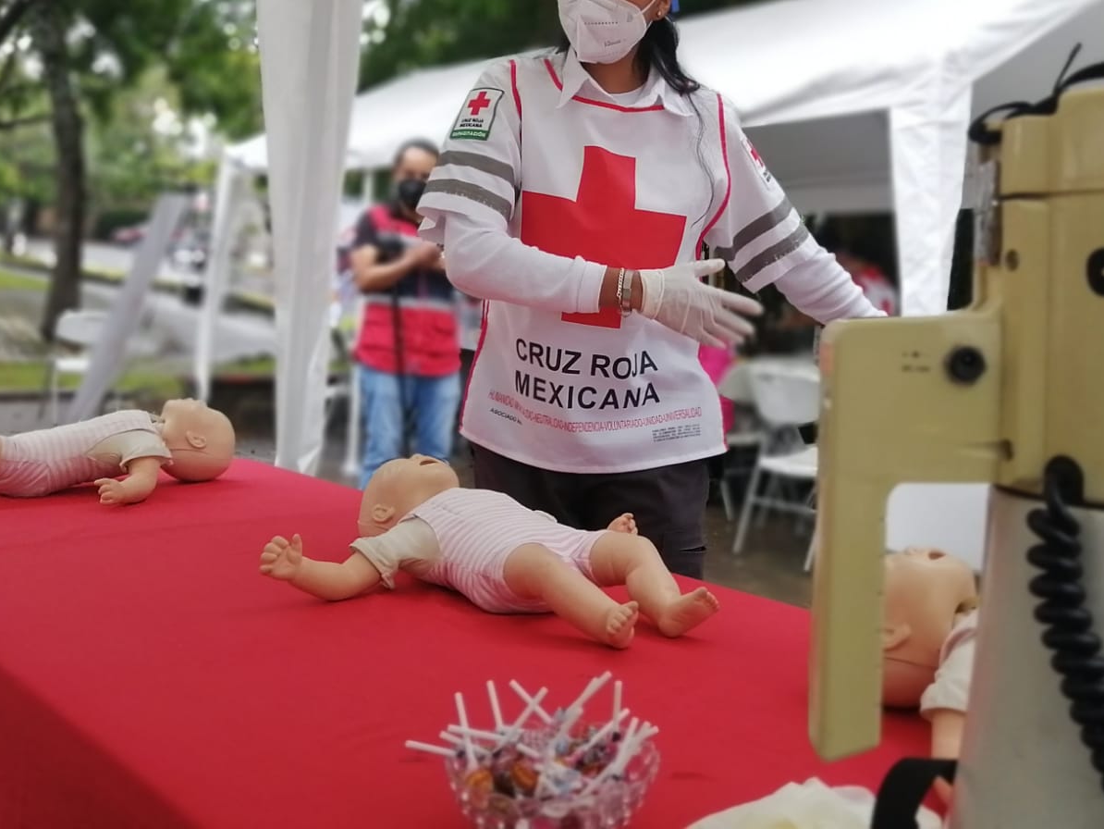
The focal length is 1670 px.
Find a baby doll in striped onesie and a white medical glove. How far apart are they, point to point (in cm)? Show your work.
Baby doll in striped onesie: at (495, 557), depth: about 196.3 cm
White medical glove: at (696, 303), depth: about 212.4 cm
Offset in the image plane: about 37.8 cm
Depth offset = 212.4 - 196.3 = 16.1 cm
Total distance = sqrt(offset in the image plane^2 + depth offset^2) = sqrt(37.8^2 + 16.1^2) = 41.1 cm
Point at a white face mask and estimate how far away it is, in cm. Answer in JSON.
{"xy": [600, 24], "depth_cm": 239.5}
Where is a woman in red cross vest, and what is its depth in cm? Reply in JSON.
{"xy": [609, 248], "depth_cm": 233.1}
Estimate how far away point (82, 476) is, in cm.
255.1
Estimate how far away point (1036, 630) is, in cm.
133.8
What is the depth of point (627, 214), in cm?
233.8
